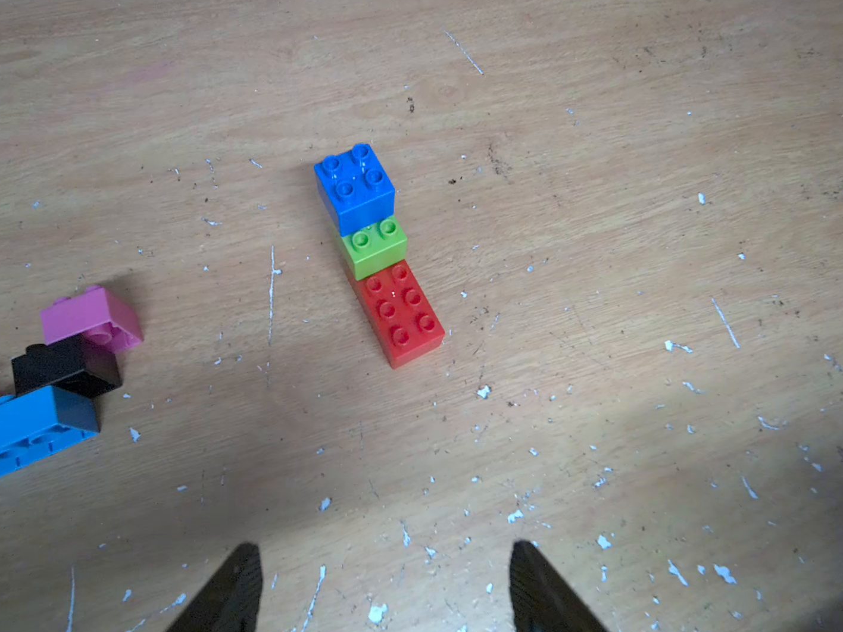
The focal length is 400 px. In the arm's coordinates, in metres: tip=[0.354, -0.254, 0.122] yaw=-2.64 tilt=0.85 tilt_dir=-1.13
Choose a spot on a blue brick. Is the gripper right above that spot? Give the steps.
Blue brick: at (38, 423)
Where the gripper would land: (360, 531)
Error right in the picture ≈ -0.147 m
Error up in the picture ≈ 0.044 m
Picture right, in the arm's axes = (cos(yaw), sin(yaw)) = (cos(-2.64), sin(-2.64)) = (-0.877, -0.481)
Picture up, in the arm's axes = (-sin(yaw), cos(yaw)) = (0.481, -0.877)
Move = error right × picture right + error up × picture up = -0.147 × (-0.877, -0.481) + 0.044 × (0.481, -0.877) = (0.150, 0.032) m
Goal = tip + move = (0.354, -0.254) + (0.150, 0.032) = (0.504, -0.222) m
Length of the move = √(0.150² + 0.032²) = 0.153 m
Lined up (within 0.02 m)? 0.153 ≥ 0.02, so no
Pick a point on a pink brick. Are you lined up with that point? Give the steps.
Pink brick: at (94, 313)
Where the gripper would land: (360, 531)
Error right in the picture ≈ -0.134 m
Error up in the picture ≈ 0.094 m
Picture right, in the arm's axes = (cos(yaw), sin(yaw)) = (cos(-2.64), sin(-2.64)) = (-0.877, -0.481)
Picture up, in the arm's axes = (-sin(yaw), cos(yaw)) = (0.481, -0.877)
Move = error right × picture right + error up × picture up = -0.134 × (-0.877, -0.481) + 0.094 × (0.481, -0.877) = (0.163, -0.018) m
Goal = tip + move = (0.354, -0.254) + (0.163, -0.018) = (0.517, -0.272) m
Length of the move = √(0.163² + (-0.018)²) = 0.164 m
Lined up (within 0.02 m)? 0.164 ≥ 0.02, so no
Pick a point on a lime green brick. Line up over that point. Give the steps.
Lime green brick: at (372, 247)
Where the gripper would land: (360, 531)
Error right in the picture ≈ 0.003 m
Error up in the picture ≈ 0.128 m
Picture right, in the arm's axes = (cos(yaw), sin(yaw)) = (cos(-2.64), sin(-2.64)) = (-0.877, -0.481)
Picture up, in the arm's axes = (-sin(yaw), cos(yaw)) = (0.481, -0.877)
Move = error right × picture right + error up × picture up = 0.003 × (-0.877, -0.481) + 0.128 × (0.481, -0.877) = (0.059, -0.114) m
Goal = tip + move = (0.354, -0.254) + (0.059, -0.114) = (0.413, -0.368) m
Length of the move = √(0.059² + (-0.114)²) = 0.128 m
Lined up before moving (within 0.02 m)? 0.128 ≥ 0.02, so no
